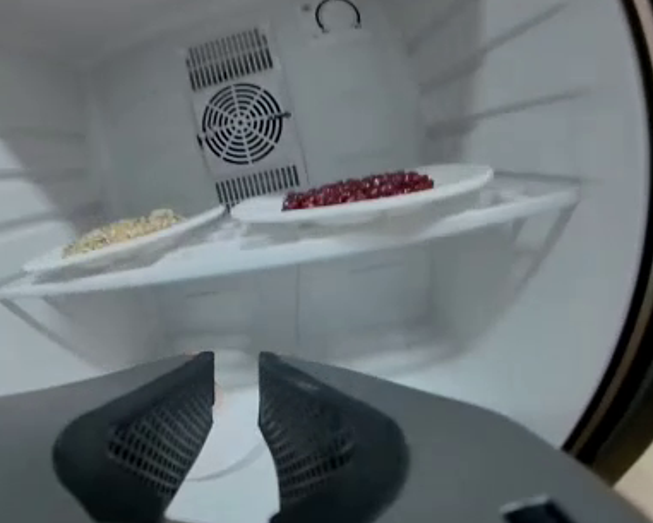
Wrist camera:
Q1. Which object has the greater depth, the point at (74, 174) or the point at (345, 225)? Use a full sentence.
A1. Given the point at (74, 174) and the point at (345, 225), the farther one from the lens is the point at (74, 174).

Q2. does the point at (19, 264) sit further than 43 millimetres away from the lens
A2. yes

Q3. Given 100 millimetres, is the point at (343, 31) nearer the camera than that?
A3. no

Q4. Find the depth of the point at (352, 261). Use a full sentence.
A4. As far as I can tell, the point at (352, 261) is 296 millimetres from the camera.

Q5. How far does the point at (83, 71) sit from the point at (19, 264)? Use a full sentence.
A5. The direct distance between the point at (19, 264) and the point at (83, 71) works out to 231 millimetres.

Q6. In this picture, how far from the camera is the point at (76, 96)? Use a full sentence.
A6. Looking through the camera, the point at (76, 96) is about 154 millimetres away.

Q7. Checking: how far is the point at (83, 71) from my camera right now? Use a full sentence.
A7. Seen from the camera, the point at (83, 71) lies at a depth of 153 millimetres.

